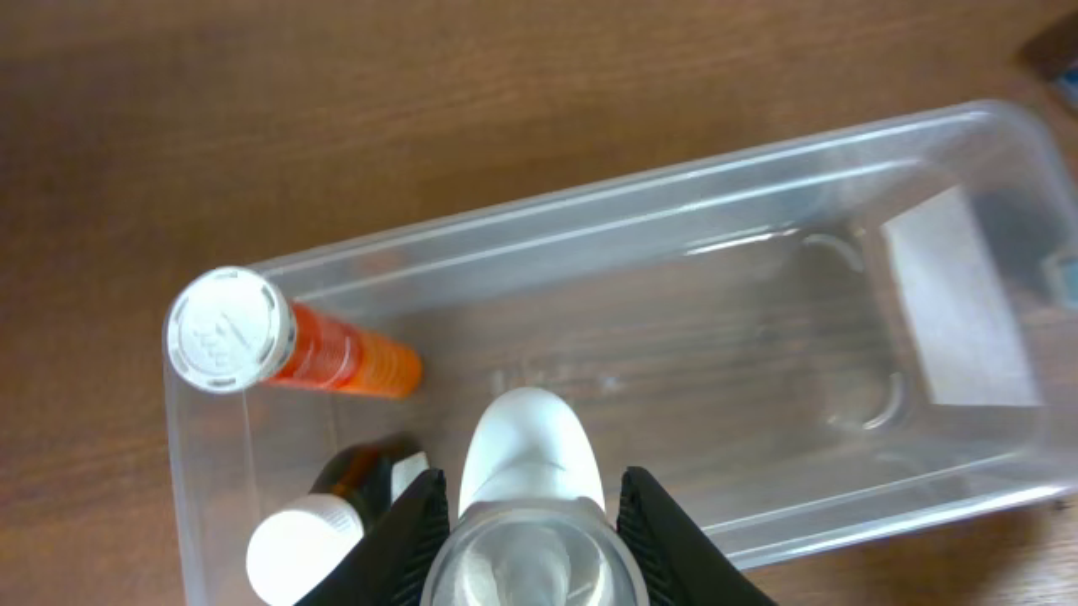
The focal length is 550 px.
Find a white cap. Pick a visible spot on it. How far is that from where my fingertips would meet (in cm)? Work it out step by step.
Where the fingertips would meet: at (534, 497), depth ≈ 9.5 cm
White cap: at (229, 337), depth ≈ 14.8 cm
Forward = object depth - fingertip depth = 14.8 - 9.5 = 5.3 cm
Right of the fingertips ≈ -8.3 cm
Down from the fingertips ≈ -2.5 cm
Straight-line distance = √(forward² + right² + down²) = √(5.3² + (-8.3)² + (-2.5)²) = 10.2 cm
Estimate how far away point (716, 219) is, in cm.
24.9
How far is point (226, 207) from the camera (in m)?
0.310
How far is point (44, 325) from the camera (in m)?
0.303
